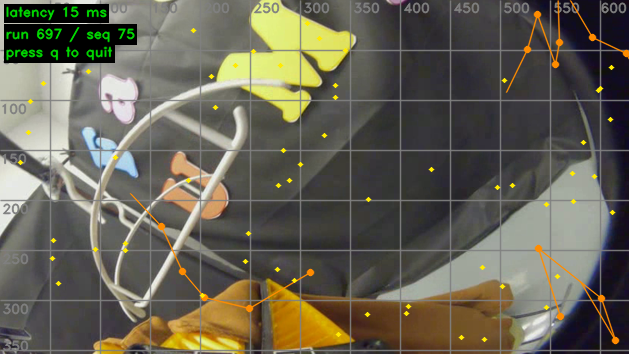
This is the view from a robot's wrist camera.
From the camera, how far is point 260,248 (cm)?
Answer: roughly 107.5 centimeters
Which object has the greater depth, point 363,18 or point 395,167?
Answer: point 395,167
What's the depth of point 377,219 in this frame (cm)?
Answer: roughly 96.3 centimeters
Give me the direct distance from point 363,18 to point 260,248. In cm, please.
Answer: roughly 111.3 centimeters
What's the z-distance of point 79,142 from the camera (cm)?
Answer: roughly 72.4 centimeters
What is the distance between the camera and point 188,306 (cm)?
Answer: roughly 76.6 centimeters
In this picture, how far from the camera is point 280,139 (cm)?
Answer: roughly 75.6 centimeters
